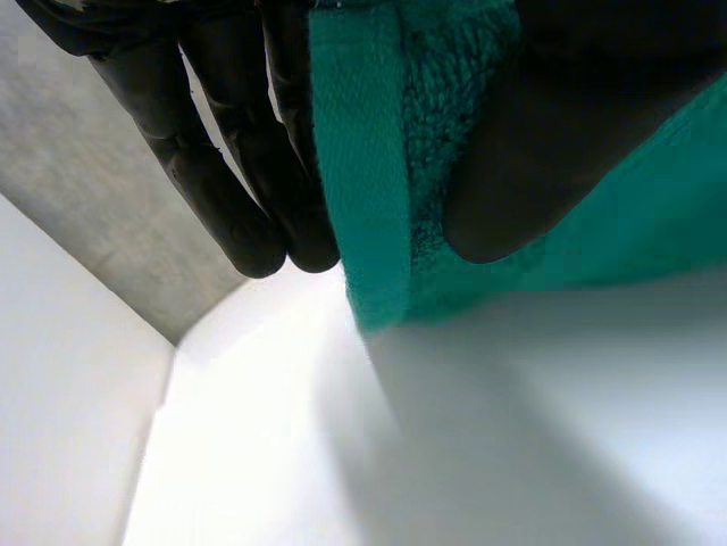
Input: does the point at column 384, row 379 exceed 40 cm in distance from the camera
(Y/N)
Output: N
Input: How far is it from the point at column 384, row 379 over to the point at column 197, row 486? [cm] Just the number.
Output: 16.0
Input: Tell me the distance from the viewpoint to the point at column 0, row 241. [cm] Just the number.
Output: 46.7
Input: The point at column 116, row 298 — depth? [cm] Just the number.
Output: 57.1
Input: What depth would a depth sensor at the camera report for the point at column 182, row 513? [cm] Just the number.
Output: 30.0
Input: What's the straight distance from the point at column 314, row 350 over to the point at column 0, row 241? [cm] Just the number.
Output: 37.4
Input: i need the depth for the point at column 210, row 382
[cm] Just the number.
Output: 43.7
